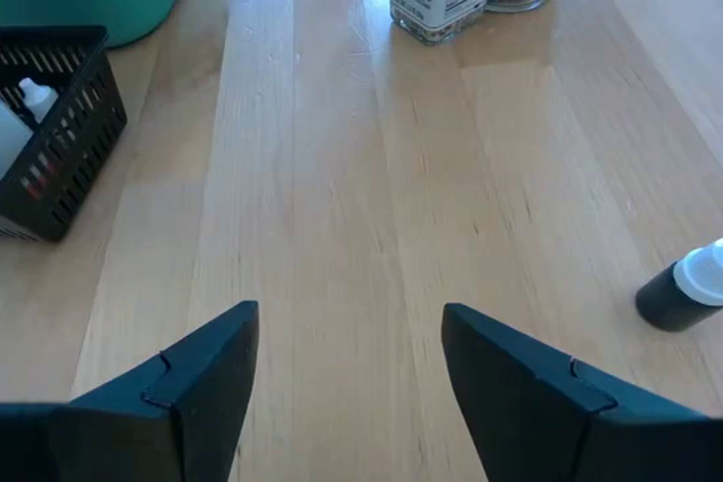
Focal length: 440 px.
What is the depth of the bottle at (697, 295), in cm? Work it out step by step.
Physical span ≈ 1.9 cm
Endpoints: (678, 262), (709, 315)
Span in pixels = √((709 - 678)² + (315 - 262)²) = 61 px
Distance = focal length × physical span / span in pixels = 440 × 1.9 / 61 = 13.7 cm
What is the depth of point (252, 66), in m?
0.269
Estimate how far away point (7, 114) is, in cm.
19.5
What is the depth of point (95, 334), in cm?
19.0
